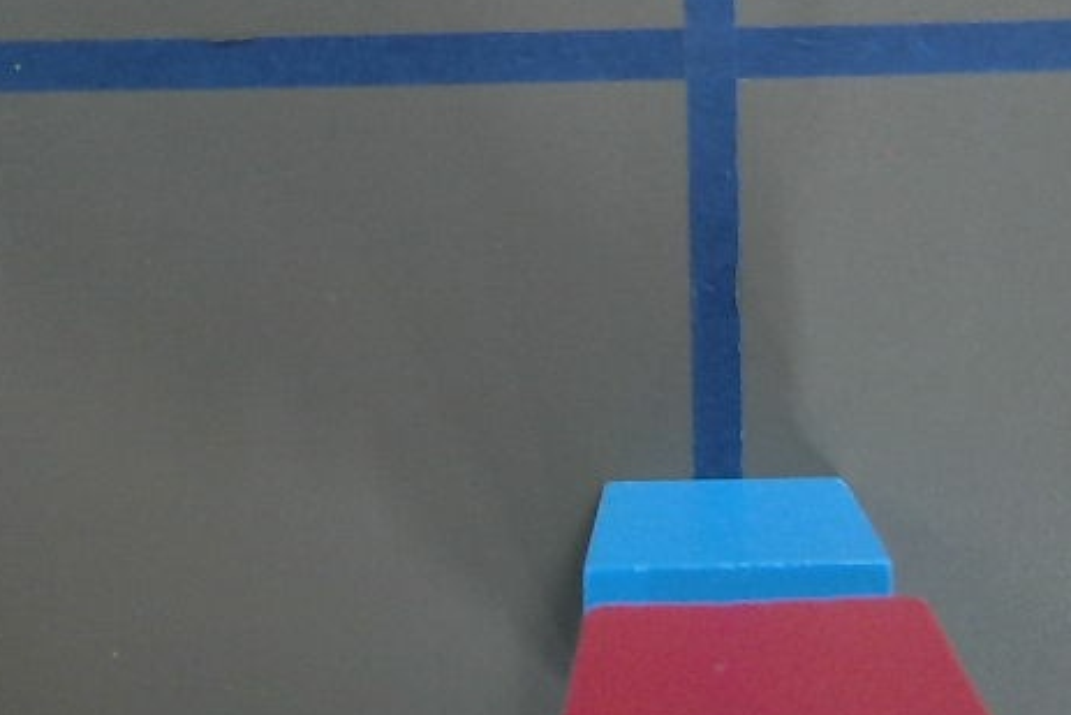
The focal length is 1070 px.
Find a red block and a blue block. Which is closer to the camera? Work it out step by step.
Red block: pixel (780, 695), depth ≈ 14.1 cm
Blue block: pixel (739, 540), depth ≈ 18.0 cm
Comparison: 14.1 < 18.0
Closer: red block
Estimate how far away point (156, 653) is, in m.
0.218
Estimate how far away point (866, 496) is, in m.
0.217
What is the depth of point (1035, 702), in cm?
21.9
